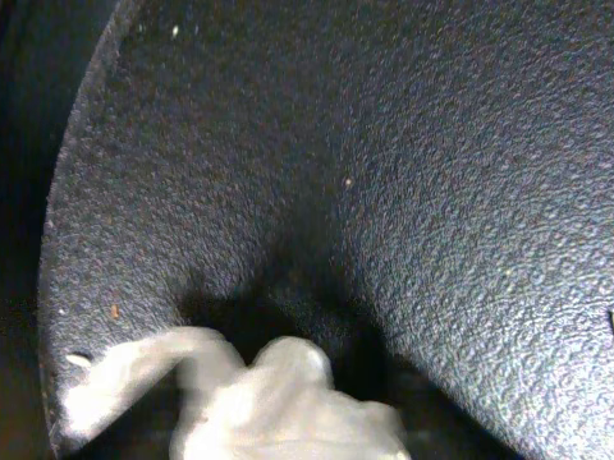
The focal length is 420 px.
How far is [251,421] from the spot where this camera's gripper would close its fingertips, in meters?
0.016

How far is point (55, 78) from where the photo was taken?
0.089m

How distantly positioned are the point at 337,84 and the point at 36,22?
64mm

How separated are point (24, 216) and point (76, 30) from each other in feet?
0.146

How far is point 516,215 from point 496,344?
0.104 feet

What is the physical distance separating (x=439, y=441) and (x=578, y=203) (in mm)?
65

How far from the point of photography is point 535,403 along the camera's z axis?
10.3cm

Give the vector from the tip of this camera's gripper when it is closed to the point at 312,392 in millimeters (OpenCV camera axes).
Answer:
(5, 6, 8)

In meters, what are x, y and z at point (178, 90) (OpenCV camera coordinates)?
(-0.031, -0.033, 0.098)

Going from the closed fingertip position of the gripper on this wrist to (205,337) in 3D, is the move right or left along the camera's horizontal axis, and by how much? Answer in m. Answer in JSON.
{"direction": "left", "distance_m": 0.023}

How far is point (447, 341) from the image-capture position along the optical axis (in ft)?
0.336

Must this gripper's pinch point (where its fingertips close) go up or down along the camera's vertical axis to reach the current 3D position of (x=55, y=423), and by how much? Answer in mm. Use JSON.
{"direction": "down", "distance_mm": 20}

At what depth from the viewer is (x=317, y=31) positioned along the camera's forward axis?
9.5 centimetres

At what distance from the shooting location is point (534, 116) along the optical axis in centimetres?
9.3

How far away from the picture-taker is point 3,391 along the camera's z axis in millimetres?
101

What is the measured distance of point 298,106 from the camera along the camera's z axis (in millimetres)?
97

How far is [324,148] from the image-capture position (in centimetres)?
9.8

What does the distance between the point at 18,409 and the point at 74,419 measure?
0.014 m

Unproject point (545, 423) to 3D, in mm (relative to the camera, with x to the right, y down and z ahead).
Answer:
(59, 48, 103)

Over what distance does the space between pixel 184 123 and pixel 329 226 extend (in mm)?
43

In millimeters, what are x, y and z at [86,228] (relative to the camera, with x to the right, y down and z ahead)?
(-56, 0, 104)

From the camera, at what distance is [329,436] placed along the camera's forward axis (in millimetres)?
99
